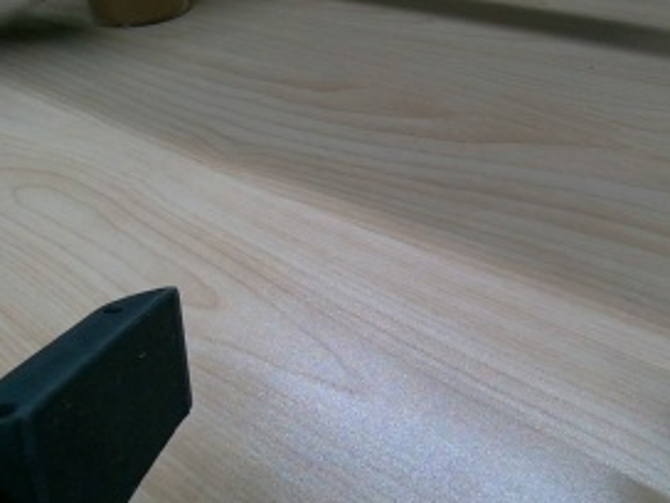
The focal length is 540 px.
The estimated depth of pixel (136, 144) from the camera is 11.4 in.
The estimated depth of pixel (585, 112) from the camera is 10.9 in.
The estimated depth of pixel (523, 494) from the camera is 5.1 in.
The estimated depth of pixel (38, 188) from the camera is 10.3 in.
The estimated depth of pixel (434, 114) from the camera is 11.3 in.
